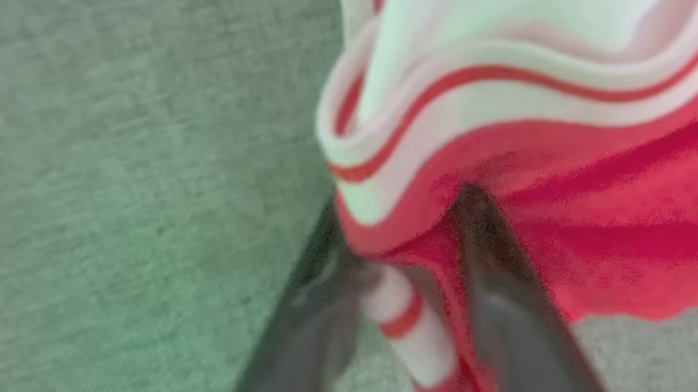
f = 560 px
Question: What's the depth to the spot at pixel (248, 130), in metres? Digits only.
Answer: 0.096

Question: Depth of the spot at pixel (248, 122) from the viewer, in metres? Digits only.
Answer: 0.095

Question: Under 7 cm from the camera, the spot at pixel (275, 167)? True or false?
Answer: False

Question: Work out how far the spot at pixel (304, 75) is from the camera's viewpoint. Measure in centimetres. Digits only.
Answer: 9.2

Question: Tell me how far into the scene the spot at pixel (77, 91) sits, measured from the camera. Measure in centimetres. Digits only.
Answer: 9.4

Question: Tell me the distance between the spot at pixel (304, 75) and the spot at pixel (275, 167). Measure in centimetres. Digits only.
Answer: 1.7

